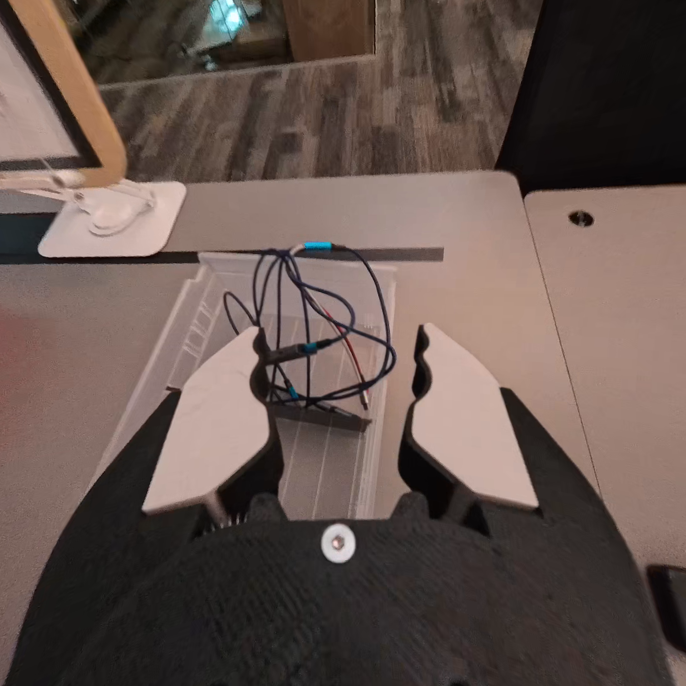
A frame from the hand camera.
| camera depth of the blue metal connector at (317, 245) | 27.3 centimeters |
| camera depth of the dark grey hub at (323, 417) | 29.5 centimeters |
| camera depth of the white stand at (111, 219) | 48.4 centimeters |
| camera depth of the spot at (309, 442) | 31.9 centimeters |
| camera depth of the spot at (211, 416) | 8.1 centimeters |
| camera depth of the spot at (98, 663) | 3.8 centimeters |
